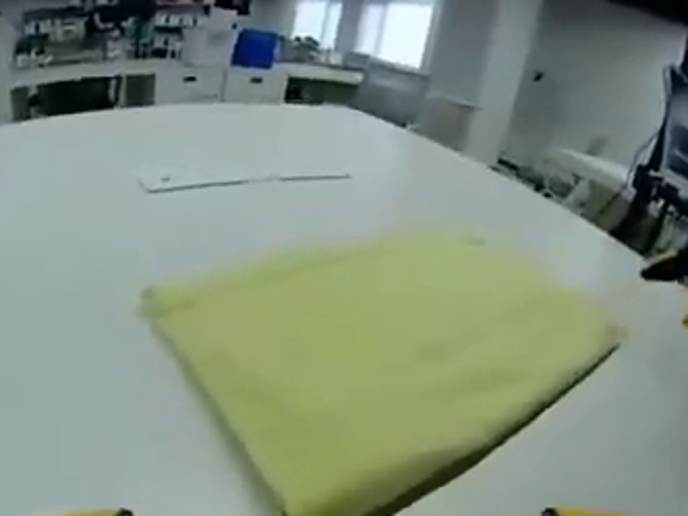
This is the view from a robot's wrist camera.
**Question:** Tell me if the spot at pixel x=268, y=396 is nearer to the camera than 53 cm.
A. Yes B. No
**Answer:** A.

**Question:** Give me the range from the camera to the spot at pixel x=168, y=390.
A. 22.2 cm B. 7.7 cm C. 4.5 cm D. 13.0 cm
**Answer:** A.

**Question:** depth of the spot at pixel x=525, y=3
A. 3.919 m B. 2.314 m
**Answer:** A.

